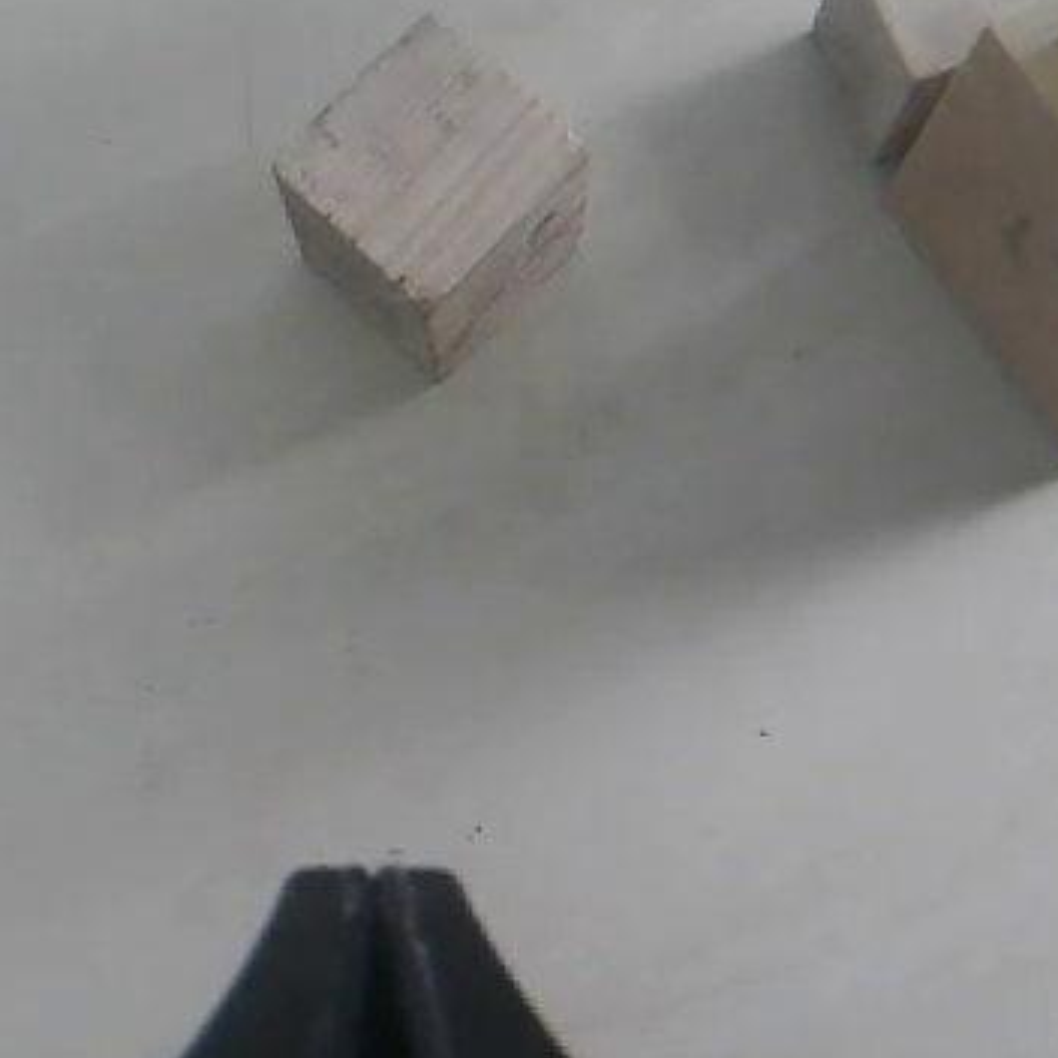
Does the smallest tan cube at (431, 187) measure wider than 20 cm across? Reply YES or NO. NO.
Work out how far the large pale wood cube at (1053, 229) is from the camera's viewpoint. Report lengths in cm. Tell me briefly. The depth is 30 cm.
